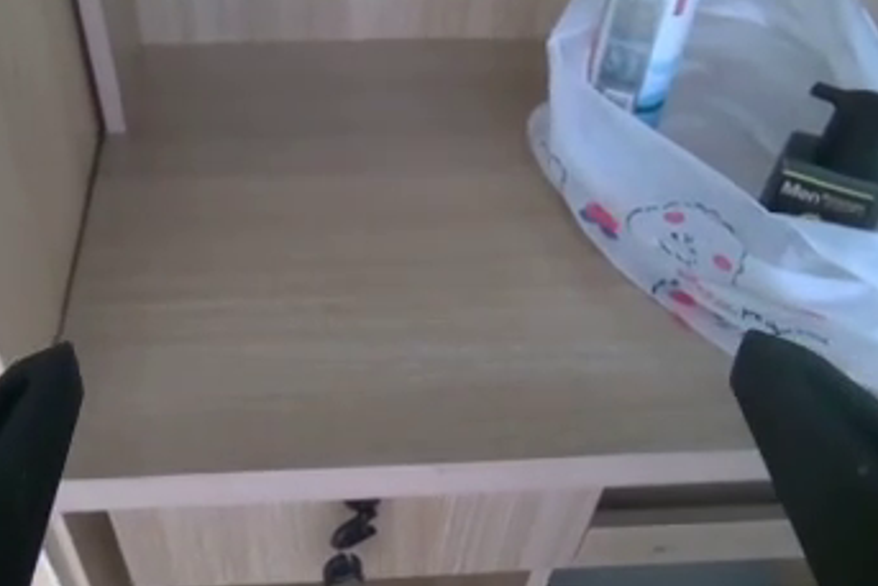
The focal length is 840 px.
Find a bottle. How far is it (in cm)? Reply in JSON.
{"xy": [641, 39], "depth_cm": 51.0}
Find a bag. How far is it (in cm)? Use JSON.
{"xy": [869, 295], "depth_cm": 41.7}
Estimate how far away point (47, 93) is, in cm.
48.3
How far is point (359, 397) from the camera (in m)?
0.465
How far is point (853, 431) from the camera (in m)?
0.104
